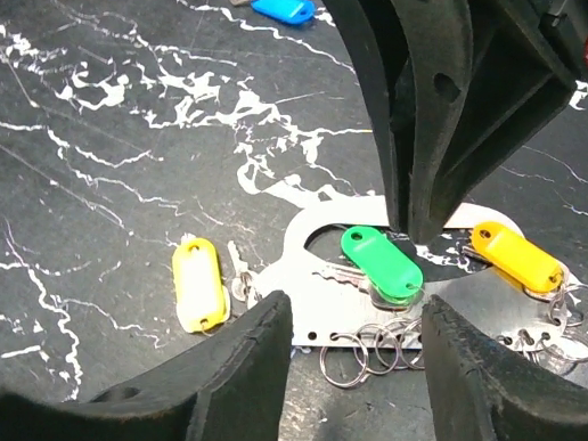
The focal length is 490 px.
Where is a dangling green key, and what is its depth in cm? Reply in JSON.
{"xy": [390, 269], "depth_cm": 23.8}
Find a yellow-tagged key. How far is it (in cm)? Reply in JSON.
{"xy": [202, 297], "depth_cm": 23.5}
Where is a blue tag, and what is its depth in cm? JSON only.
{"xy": [279, 5], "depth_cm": 32.8}
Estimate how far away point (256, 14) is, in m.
0.331
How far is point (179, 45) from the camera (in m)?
0.318
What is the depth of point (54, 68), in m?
0.307
